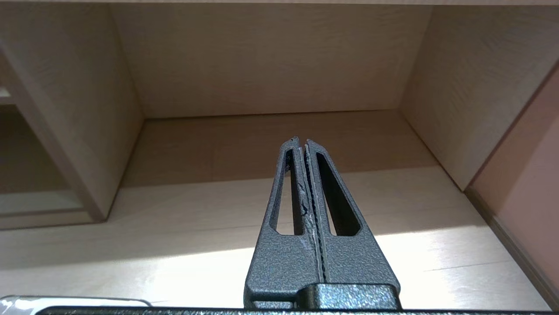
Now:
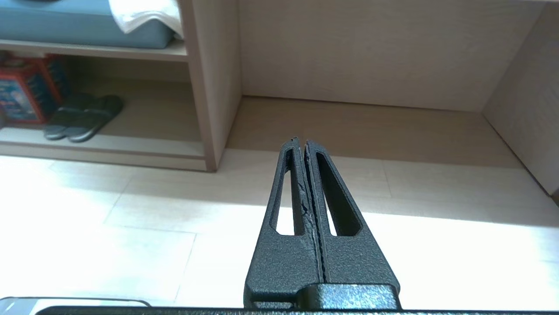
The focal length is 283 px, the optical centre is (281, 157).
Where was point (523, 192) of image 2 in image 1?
[440, 191]
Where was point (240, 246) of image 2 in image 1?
out of view
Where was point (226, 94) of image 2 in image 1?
[106, 127]
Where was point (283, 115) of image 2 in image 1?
[191, 137]
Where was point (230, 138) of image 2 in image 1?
[127, 174]
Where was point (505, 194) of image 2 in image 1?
[423, 196]
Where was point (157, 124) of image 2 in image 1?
[25, 171]
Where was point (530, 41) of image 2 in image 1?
[429, 38]
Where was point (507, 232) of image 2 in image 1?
[426, 240]
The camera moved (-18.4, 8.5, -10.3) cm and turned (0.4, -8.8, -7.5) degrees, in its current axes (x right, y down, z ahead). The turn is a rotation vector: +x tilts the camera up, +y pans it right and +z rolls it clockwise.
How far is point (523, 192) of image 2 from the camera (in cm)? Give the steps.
Same point in image 1: (440, 191)
Lens distortion: small
With the camera's turn undone = (440, 191) rotated by (-0.4, 8.8, 7.5) degrees = (496, 222)
Shift in y = 222 - 192 = 30 px
Pixels from centre = 222 - 157 = 65 px
Depth = (focal length · move down - pixels from centre · move ahead) / shift = (283 · 8.5 - 65 · (-10.3)) / 30 = (2405.5 - (-669.5)) / 30 = 3075 / 30 = 102.5 cm
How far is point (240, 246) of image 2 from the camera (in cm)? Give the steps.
Same point in image 1: out of view, so can't triangulate
Depth by eye ≈ 82.5 cm
